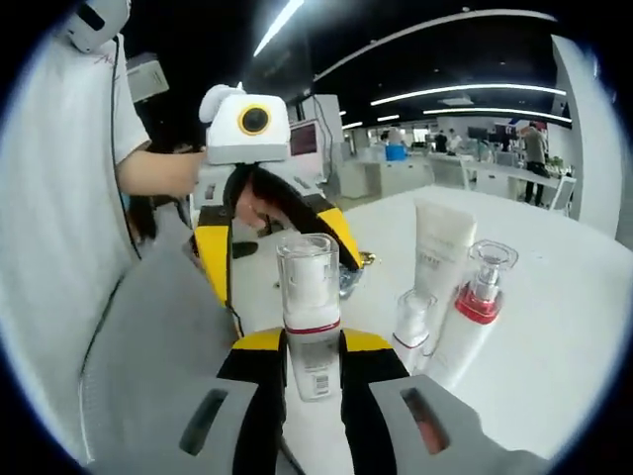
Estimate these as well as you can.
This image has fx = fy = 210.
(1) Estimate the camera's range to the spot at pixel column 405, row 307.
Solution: That's 147 millimetres.
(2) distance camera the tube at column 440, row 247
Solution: 144 millimetres from the camera.
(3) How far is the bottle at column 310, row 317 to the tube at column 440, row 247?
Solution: I get 116 millimetres.
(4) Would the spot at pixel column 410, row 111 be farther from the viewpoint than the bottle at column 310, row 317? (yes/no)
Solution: yes
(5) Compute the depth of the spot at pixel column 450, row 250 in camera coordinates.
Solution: It's 136 millimetres away.
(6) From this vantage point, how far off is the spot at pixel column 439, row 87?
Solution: The camera is 2910 millimetres from the spot at pixel column 439, row 87.
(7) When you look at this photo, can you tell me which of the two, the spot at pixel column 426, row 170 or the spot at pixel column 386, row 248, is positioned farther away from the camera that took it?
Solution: The spot at pixel column 426, row 170, I'd say.
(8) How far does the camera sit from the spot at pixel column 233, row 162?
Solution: Estimated at 171 millimetres.
